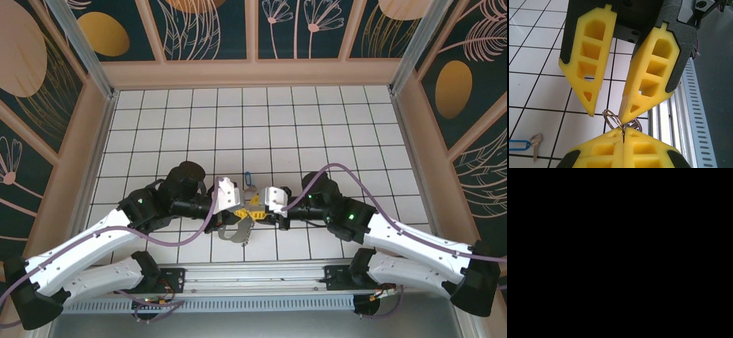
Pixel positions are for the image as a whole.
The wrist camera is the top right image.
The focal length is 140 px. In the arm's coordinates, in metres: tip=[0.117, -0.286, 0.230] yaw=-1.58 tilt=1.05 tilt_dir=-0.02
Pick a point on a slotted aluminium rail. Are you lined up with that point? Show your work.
Slotted aluminium rail: pixel (691, 116)
Where the gripper would land if it went straight down: (618, 161)
Offset right in the image ≈ 0.173 m
Offset up in the image ≈ 0.098 m
Image right, in the arm's axes = (cos(yaw), sin(yaw)) = (cos(-1.58), sin(-1.58)) = (-0.009, -1.000)
Image up, in the arm's axes = (-sin(yaw), cos(yaw)) = (1.000, -0.009)
Move = offset right * image right + offset up * image up = 0.173 * (-0.009, -1.000) + 0.098 * (1.000, -0.009) = (0.096, -0.174) m
New position = tip + move = (0.117, -0.286) + (0.096, -0.174) = (0.213, -0.460) m
Distance to move = sqrt(0.096^2 + (-0.174)^2) = 0.199 m
Lined up (within 0.02 m)? 0.199 >= 0.02, so no
